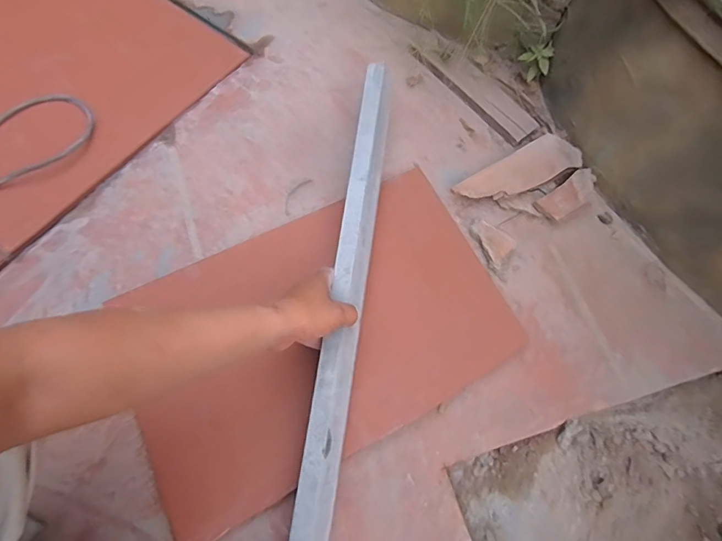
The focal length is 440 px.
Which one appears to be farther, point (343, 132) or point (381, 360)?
point (343, 132)

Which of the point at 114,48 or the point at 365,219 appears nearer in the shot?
the point at 365,219

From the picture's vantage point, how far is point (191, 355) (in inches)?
14.48

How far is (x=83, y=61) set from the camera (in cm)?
81.9

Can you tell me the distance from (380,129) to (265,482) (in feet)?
1.619

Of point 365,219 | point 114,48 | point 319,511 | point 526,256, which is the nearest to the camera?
point 319,511

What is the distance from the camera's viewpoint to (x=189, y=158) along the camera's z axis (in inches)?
27.39

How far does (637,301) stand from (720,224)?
15.1 cm

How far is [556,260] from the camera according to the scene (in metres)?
0.662

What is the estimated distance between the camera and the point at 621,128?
631 mm

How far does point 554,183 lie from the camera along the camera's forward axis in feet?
2.256

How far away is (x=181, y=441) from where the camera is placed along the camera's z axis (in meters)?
0.554

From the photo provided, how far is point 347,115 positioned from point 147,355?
1.701 feet

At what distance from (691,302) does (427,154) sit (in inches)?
18.02

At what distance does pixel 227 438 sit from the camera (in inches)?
21.94

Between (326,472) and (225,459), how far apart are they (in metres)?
0.145

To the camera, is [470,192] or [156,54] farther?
[156,54]

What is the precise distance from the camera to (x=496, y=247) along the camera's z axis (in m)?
0.650

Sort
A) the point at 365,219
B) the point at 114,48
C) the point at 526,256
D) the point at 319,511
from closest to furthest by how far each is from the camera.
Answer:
the point at 319,511
the point at 365,219
the point at 526,256
the point at 114,48

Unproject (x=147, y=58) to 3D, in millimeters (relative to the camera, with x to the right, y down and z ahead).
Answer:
(-407, -405, 840)

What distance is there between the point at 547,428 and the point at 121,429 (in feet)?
1.820

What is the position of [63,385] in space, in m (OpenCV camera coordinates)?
(-0.198, 0.076, 0.293)

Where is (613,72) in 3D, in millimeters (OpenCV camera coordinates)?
(350, -274, 609)
